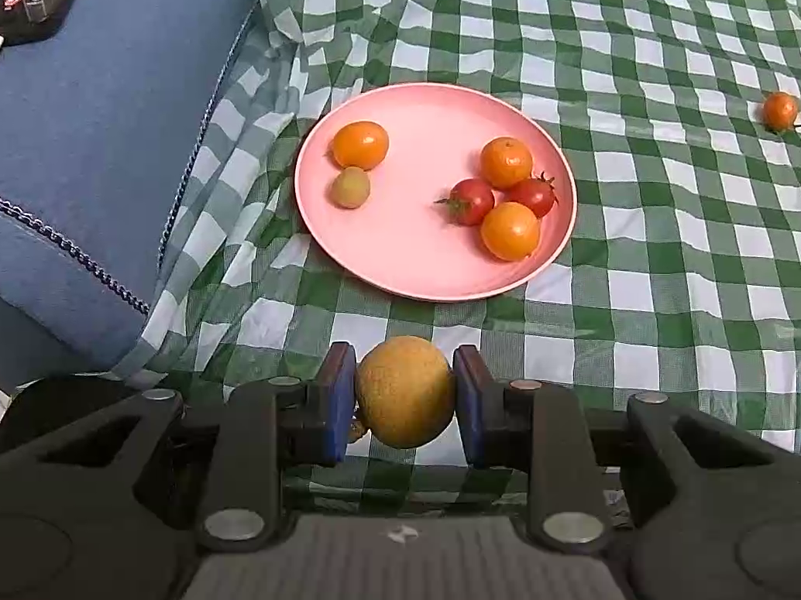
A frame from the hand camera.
<question>which one's actually smaller, the pink plate at (398, 240) or the orange fruit at (359, 145)?
1: the pink plate 2: the orange fruit</question>
<answer>2: the orange fruit</answer>
<question>can you tell me if the pink plate at (398, 240) is down or up from the round tan fruit at (403, 383) in the picture?
1: down 2: up</question>
<answer>2: up</answer>
<question>To reach where the blue armrest at (45, 215) sits, must the round tan fruit at (403, 383) move closer to the camera or farther from the camera?
1: farther 2: closer</question>
<answer>1: farther</answer>
<question>Going by the photo, to move the blue armrest at (45, 215) to where the orange fruit at (359, 145) is, would you go right or left?
1: left 2: right</question>
<answer>2: right</answer>
